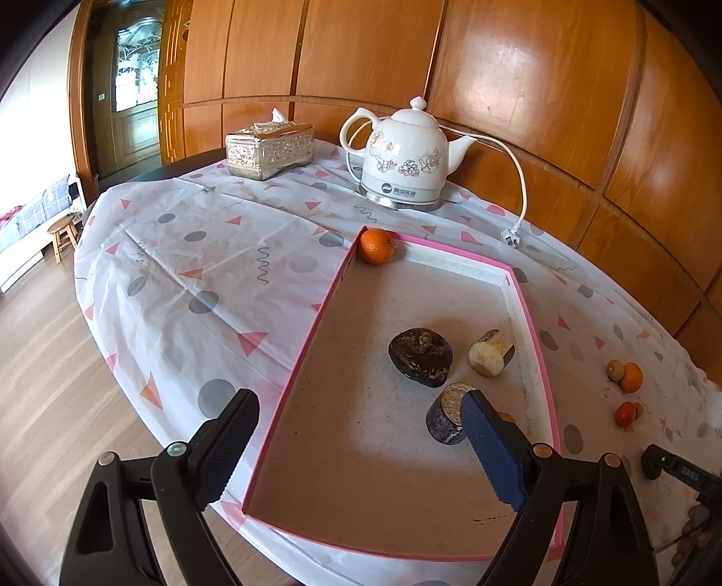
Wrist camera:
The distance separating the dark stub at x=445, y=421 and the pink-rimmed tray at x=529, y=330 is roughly 137mm.
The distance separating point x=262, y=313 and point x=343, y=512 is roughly 168mm.
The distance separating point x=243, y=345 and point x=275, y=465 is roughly 97mm.
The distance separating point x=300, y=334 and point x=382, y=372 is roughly 72mm.
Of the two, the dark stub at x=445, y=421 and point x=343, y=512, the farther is the dark stub at x=445, y=421.
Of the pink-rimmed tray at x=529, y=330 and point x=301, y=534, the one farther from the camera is the pink-rimmed tray at x=529, y=330.
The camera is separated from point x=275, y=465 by 139mm.
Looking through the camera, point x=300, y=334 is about 218mm away.
